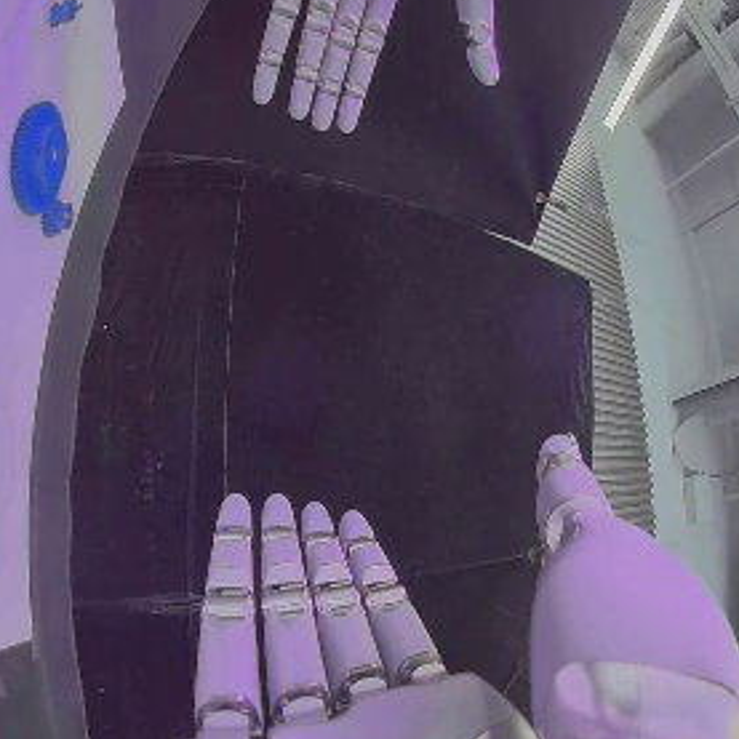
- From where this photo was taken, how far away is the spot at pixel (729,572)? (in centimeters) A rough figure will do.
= 121
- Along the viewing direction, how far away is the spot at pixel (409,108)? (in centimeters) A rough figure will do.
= 88
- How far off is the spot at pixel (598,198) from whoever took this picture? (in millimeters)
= 1489
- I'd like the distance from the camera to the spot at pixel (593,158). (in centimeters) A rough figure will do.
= 157
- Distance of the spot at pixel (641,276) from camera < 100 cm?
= Nope
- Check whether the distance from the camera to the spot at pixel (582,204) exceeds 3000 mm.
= Nope
